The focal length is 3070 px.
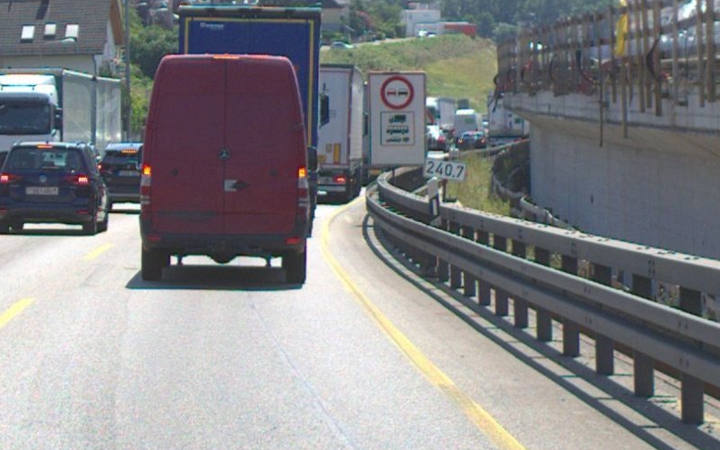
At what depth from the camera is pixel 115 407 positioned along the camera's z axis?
727 inches

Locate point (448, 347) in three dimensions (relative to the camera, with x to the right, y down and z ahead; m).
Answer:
(0.71, 0.99, 25.04)

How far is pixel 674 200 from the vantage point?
63.9 metres

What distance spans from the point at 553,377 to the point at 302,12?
3401cm

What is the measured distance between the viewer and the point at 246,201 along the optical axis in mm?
34708

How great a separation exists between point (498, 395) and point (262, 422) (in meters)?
2.63

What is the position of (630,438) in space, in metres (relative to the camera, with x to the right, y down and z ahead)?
(1.49, 1.18, 17.17)

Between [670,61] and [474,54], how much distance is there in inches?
443

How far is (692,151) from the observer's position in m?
60.5

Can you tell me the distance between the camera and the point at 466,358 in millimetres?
23773

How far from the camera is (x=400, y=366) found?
2289cm

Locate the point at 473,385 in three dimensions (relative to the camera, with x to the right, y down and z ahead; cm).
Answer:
(75, 106, 2049)

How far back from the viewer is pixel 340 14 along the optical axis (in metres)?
55.0

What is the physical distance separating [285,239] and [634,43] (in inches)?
1057

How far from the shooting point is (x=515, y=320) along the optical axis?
29.4 metres

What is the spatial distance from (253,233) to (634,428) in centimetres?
1714

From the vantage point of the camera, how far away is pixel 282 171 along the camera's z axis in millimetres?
34754
